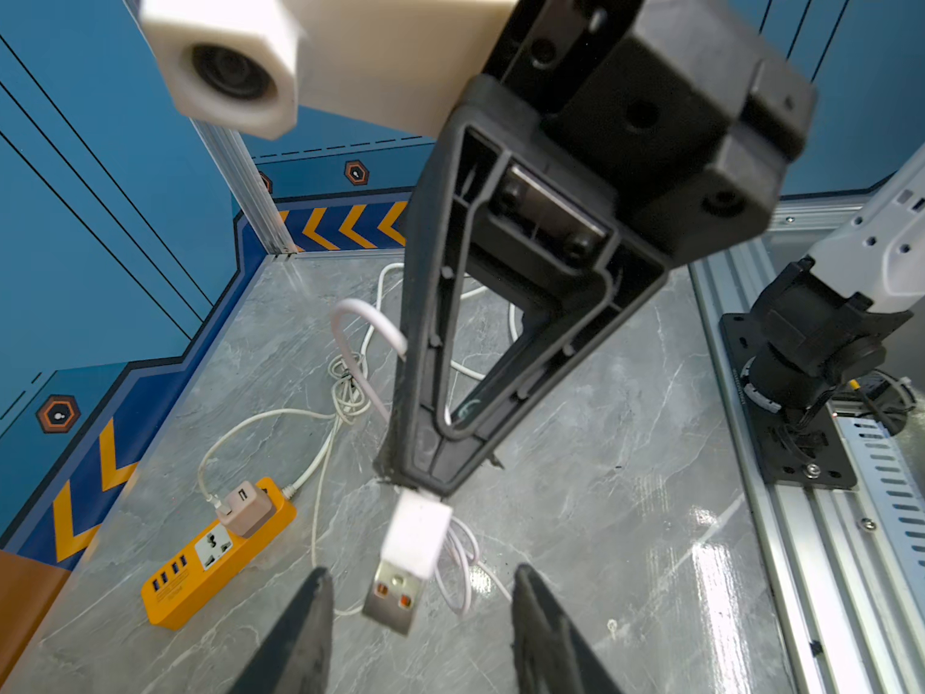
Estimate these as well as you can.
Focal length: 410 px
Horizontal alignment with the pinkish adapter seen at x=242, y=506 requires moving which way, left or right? Left.
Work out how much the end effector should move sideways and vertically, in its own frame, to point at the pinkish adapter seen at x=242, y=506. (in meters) Left by 0.180m, down by 0.217m.
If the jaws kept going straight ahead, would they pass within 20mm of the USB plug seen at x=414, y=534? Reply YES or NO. YES.
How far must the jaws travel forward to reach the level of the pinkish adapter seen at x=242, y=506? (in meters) 0.234m.
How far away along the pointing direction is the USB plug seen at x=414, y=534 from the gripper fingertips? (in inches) 0.3in.
